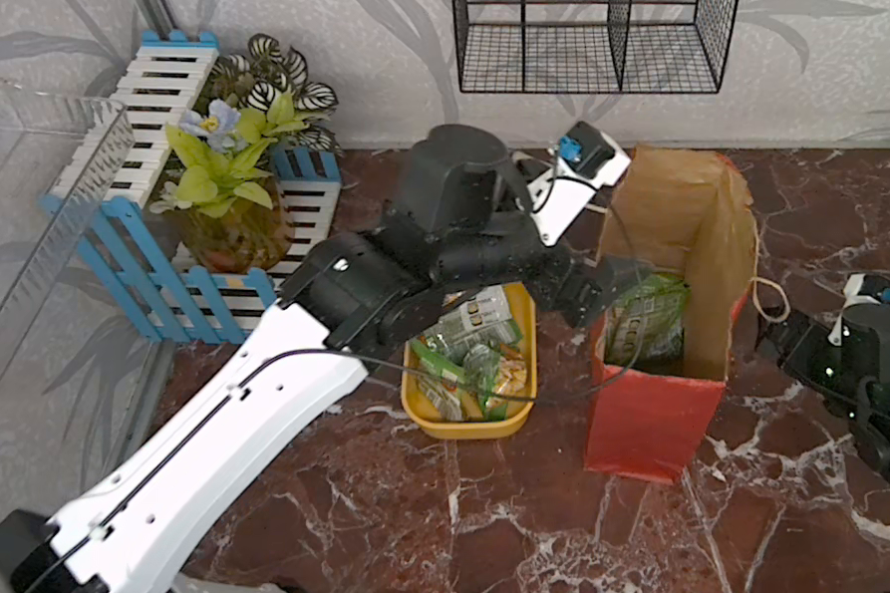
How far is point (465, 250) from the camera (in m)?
0.532
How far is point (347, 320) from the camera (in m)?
0.454
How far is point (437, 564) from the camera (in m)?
0.821
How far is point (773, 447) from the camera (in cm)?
91.3
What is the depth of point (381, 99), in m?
1.217
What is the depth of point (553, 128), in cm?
126.1
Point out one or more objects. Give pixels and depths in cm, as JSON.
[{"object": "potted artificial plant", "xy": [228, 187], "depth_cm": 85.1}]
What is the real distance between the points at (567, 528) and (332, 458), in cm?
29.9
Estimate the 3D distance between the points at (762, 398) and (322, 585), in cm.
57.1
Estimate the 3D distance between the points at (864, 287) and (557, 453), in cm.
41.1
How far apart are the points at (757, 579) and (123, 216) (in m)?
0.801
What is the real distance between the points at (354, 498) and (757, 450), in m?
0.493
